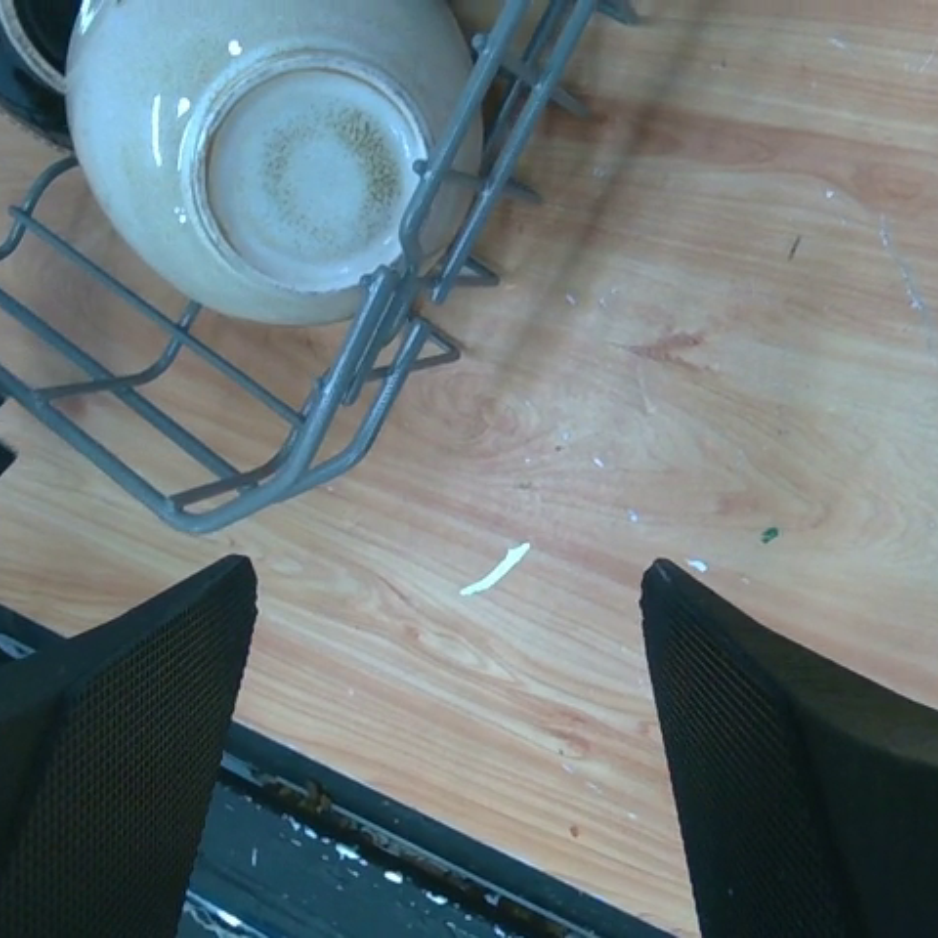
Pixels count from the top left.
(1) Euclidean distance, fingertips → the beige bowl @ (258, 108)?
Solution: The separation between the fingertips and the beige bowl measures 12.2 cm.
